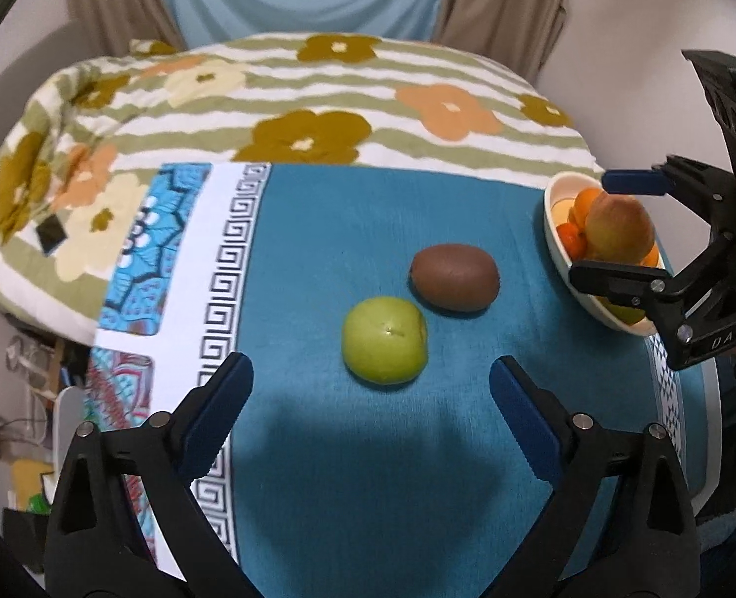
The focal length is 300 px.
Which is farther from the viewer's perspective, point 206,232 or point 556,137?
point 556,137

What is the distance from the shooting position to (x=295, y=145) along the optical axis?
0.540m

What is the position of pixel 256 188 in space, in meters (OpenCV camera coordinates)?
(-0.102, -0.099, 0.249)

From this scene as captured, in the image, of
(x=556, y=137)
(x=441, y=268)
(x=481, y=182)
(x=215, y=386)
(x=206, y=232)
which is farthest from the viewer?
(x=556, y=137)

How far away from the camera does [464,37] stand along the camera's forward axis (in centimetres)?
89.9

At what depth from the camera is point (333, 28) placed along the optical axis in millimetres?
954

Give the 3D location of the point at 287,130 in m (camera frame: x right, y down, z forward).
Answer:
(-0.173, -0.352, 0.556)

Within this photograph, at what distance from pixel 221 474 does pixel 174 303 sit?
4.96 inches

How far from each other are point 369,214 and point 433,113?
564mm

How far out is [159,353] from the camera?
17.8 centimetres

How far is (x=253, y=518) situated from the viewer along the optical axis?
145 mm

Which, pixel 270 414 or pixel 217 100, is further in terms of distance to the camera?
pixel 217 100

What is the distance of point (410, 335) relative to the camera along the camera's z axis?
0.160 meters

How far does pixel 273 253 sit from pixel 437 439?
0.582ft

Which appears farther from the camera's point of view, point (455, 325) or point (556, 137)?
point (556, 137)

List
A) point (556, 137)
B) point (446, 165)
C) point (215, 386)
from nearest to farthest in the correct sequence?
point (215, 386) < point (446, 165) < point (556, 137)

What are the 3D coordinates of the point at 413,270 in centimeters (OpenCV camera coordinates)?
(3.1, -1.9, 20.6)

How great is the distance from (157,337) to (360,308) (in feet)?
0.499

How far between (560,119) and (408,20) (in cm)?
86.1

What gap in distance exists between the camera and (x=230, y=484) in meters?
0.152

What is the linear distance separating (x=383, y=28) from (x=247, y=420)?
154.1 centimetres

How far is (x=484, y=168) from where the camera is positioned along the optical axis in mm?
579

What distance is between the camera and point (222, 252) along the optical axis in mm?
218
